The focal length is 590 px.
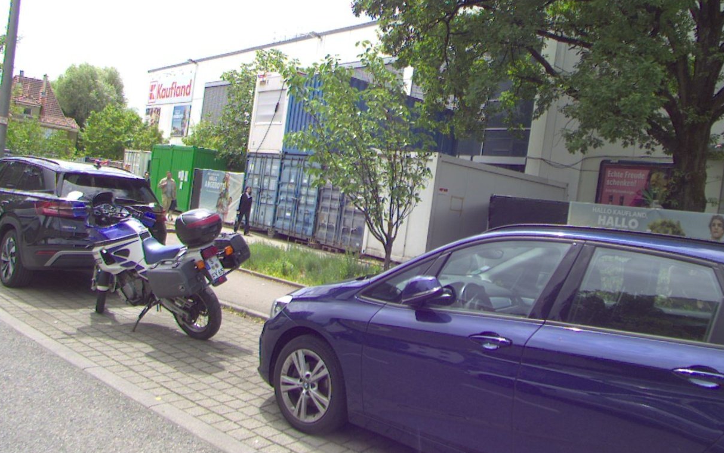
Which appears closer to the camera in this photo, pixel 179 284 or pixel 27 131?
pixel 179 284

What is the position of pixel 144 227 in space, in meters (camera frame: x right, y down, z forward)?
(-2.34, 0.01, 6.41)

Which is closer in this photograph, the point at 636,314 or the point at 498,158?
the point at 636,314

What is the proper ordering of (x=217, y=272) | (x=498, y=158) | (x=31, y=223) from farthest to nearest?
(x=498, y=158)
(x=31, y=223)
(x=217, y=272)

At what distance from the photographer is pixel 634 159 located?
23083mm

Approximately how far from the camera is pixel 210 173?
79.6ft

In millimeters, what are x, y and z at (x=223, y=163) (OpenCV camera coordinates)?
(-6190, -2713, 26524)

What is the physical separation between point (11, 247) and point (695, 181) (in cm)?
1471

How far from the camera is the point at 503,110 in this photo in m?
22.7

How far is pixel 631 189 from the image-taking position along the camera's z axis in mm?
23031

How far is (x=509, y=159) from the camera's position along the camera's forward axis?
78.9 ft

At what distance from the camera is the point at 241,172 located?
27.0 metres

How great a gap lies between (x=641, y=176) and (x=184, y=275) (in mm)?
21512

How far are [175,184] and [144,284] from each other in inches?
656

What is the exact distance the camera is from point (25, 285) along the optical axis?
24.7 feet

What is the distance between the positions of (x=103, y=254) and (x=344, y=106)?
458 centimetres

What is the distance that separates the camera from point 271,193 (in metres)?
20.7

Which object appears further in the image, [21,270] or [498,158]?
[498,158]

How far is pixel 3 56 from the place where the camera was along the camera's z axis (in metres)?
15.7

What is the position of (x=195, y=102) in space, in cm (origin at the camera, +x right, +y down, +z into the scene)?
(-1362, -976, 4847)

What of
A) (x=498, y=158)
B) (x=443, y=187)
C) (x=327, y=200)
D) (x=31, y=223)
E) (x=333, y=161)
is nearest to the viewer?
(x=31, y=223)

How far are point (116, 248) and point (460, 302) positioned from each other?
4.00 meters

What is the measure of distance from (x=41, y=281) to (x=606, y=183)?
21372mm
